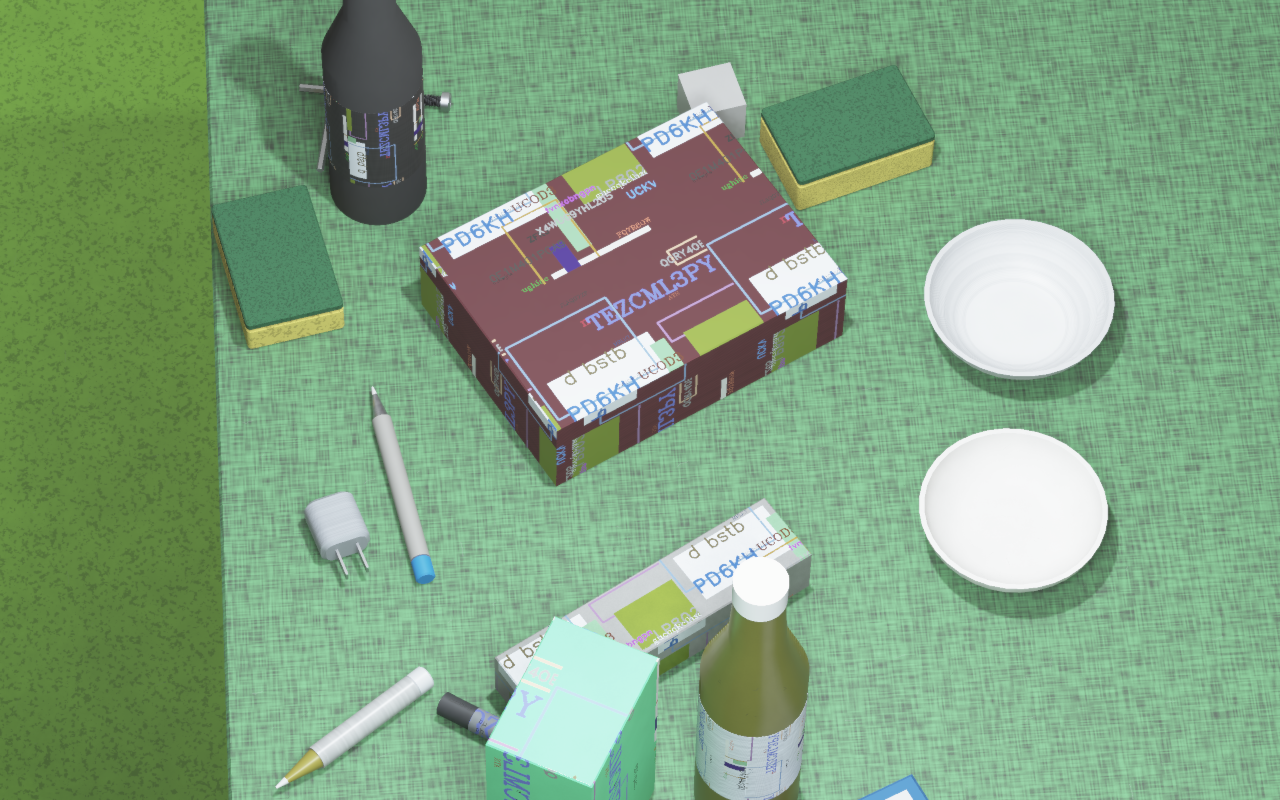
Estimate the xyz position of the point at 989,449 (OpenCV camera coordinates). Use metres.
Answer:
(0.207, 0.029, 2.840)

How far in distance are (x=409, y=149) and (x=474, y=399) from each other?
15.7 centimetres

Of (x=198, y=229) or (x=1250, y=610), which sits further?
(x=198, y=229)

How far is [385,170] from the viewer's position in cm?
289.8

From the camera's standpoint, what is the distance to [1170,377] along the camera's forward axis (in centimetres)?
289.3

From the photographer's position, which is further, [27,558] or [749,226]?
[27,558]

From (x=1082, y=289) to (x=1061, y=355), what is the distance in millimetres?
47

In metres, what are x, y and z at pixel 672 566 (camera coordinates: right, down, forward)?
(0.019, 0.096, 2.771)

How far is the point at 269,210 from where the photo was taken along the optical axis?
114.81 inches

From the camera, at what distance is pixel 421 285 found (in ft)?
9.496

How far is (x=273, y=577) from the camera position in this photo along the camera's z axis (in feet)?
9.205

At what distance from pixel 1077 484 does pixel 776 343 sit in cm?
19.9

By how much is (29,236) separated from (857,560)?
1306 mm

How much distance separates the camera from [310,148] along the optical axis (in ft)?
9.763

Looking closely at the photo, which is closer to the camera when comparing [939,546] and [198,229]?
[939,546]

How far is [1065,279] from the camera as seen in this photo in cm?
291.7

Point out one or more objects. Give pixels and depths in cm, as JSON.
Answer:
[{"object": "bottle", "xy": [752, 695], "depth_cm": 259.3}, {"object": "cube", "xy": [715, 93], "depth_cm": 296.2}]

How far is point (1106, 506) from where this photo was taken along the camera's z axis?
2807 mm
